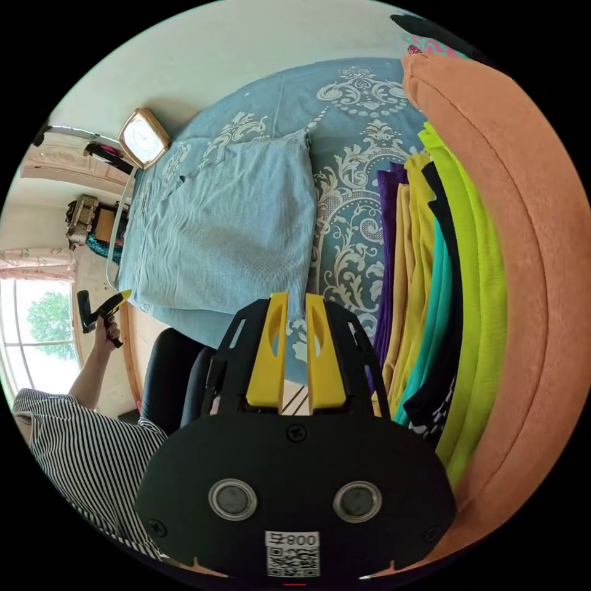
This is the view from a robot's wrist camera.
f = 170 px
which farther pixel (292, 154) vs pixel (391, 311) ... pixel (292, 154)
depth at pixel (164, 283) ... 460 millimeters
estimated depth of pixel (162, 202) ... 497 millimeters
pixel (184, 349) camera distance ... 494 millimeters
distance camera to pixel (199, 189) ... 414 millimeters
